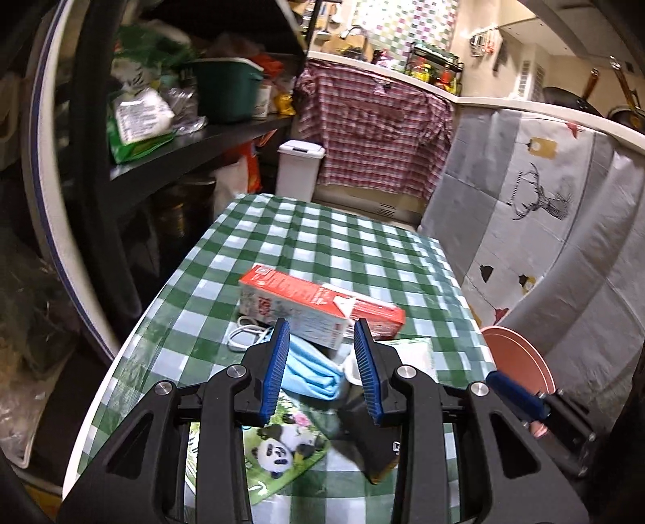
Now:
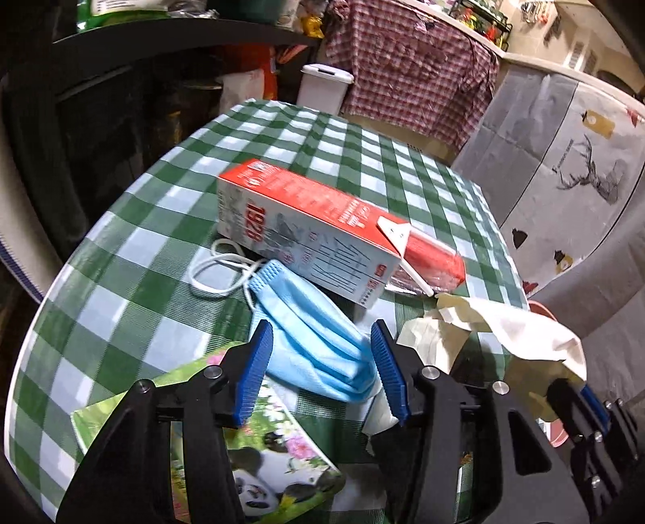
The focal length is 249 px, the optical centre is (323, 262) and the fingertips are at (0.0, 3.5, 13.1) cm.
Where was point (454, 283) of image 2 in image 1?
[395, 327]
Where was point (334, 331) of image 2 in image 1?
[315, 362]
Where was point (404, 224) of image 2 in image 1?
[351, 298]
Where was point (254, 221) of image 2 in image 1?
[263, 305]
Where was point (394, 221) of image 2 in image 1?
[345, 297]
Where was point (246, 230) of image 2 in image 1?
[259, 310]
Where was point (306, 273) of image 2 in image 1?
[297, 333]
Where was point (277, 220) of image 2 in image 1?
[277, 304]
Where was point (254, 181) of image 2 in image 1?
[261, 282]
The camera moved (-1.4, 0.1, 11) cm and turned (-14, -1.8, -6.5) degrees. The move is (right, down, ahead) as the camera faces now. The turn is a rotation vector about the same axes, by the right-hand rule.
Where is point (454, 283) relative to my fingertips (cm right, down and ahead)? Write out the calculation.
Same point in image 1: (395, 327)
Lens distortion: too large to triangulate
Depth ~ 17.3 cm
Right of the camera ~ 10.2 cm
Down from the camera ~ 1.6 cm
Offset = (right, down, depth) - fingertips = (10.2, 1.6, 17.3) - (0.0, 3.5, 13.1) = (10.2, -1.9, 4.2) cm
Between the fingers? no
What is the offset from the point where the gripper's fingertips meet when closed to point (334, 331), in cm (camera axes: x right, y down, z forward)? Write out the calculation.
Same point in image 1: (315, 362)
Lens distortion: too large to triangulate
Depth ~ 13.1 cm
Right of the camera = (x - centre x) * depth / focal length = (334 - 323) * 13.1 / 249 = 0.6 cm
Down from the camera = (y - centre y) * depth / focal length = (331 - 262) * 13.1 / 249 = 3.6 cm
Offset = (right, down, depth) - fingertips = (0.6, 3.6, 13.1) - (0.0, 3.5, 13.1) = (0.6, 0.1, 0.0) cm
Between the fingers? yes
